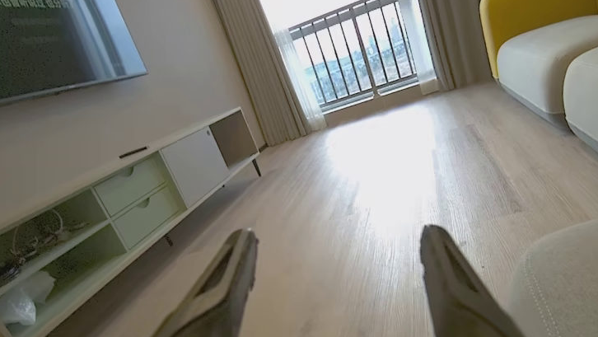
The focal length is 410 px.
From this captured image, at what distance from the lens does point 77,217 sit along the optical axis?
5.202 feet

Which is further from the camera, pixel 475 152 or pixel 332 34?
pixel 332 34

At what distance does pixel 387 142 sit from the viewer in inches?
94.96

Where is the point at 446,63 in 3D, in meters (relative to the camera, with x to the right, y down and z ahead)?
(1.172, -0.839, 3.173)

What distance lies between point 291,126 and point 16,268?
8.203ft

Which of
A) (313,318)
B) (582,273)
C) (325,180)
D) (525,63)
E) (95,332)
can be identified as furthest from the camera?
(325,180)

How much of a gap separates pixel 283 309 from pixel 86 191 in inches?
34.50

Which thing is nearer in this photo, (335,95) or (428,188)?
(428,188)

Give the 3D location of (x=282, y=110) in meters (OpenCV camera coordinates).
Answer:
(-0.140, -0.497, 3.576)

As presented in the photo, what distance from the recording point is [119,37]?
7.207 ft

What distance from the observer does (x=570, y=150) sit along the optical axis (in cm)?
139.5

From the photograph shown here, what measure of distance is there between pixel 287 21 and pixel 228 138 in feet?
5.082

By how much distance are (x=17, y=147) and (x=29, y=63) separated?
13.29 inches

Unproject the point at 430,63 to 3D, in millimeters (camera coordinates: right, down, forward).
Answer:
(1078, -856, 3277)

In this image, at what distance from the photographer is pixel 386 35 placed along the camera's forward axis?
339.2 centimetres

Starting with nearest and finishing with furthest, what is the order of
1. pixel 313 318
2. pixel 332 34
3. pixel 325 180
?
pixel 313 318 < pixel 325 180 < pixel 332 34

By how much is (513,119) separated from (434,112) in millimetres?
739

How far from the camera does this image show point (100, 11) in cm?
211.1

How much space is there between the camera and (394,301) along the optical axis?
1006 mm

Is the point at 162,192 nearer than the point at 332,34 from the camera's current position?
Yes

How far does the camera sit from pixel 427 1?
3066mm

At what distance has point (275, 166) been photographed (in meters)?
2.855

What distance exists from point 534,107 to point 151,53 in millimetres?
2139
